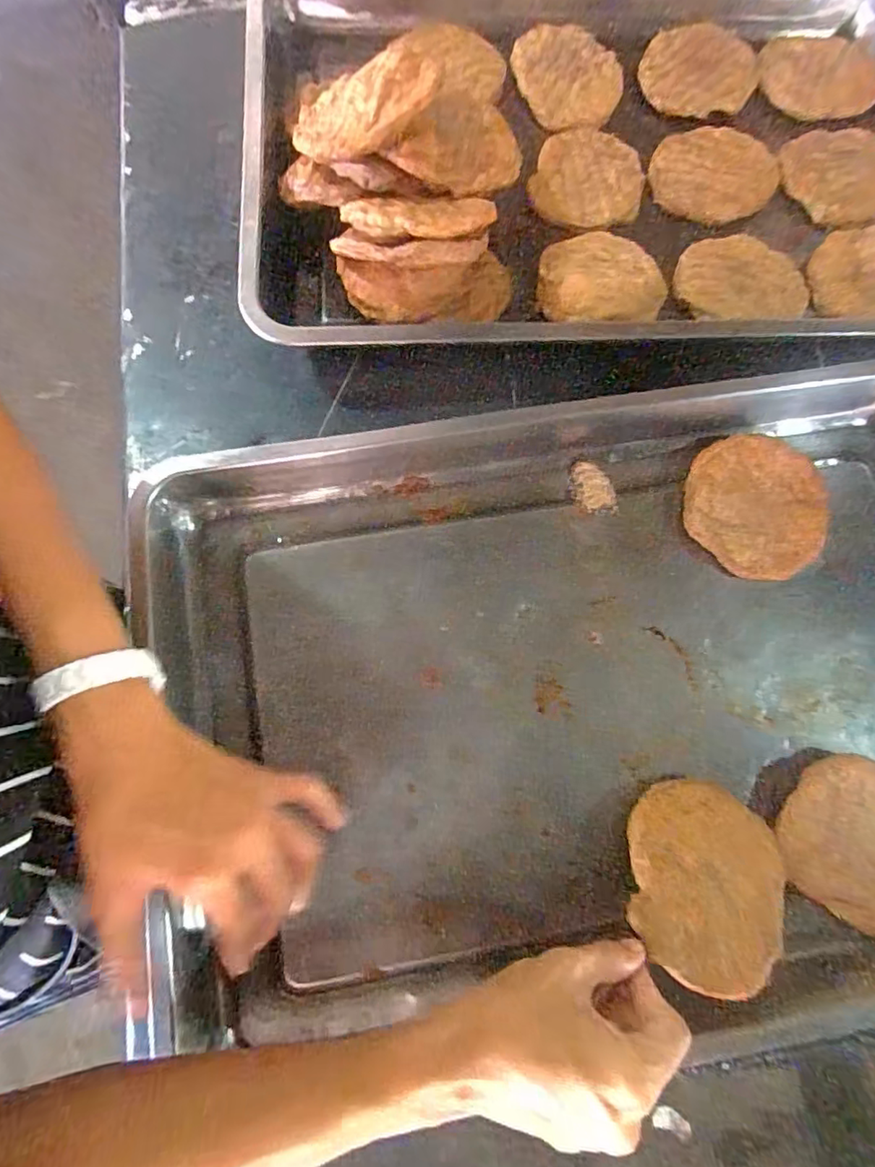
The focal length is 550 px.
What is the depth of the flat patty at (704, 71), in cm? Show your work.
Edge pixels: (636, 72), (757, 72)
Real size ≈ 11.1 cm
Size in pixels = 757 − 636 = 121 px
Depth = focal length × real size / size in pixels = 550 × 11.1 / 121 = 50.5 cm
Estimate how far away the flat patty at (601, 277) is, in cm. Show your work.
Edge pixels: (536, 287), (667, 287)
Real size ≈ 10.4 cm
Size in pixels = 667 − 536 = 131 px
Depth = focal length × real size / size in pixels = 550 × 10.4 / 131 = 43.7 cm
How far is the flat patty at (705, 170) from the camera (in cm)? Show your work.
Edge pixels: (647, 177), (780, 177)
Real size ≈ 11.6 cm
Size in pixels = 780 − 647 = 133 px
Depth = focal length × real size / size in pixels = 550 × 11.6 / 133 = 48.0 cm
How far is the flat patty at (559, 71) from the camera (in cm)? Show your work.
Edge pixels: (512, 76), (623, 76)
Real size ≈ 10.1 cm
Size in pixels = 623 − 512 = 111 px
Depth = focal length × real size / size in pixels = 550 × 10.1 / 111 = 50.0 cm
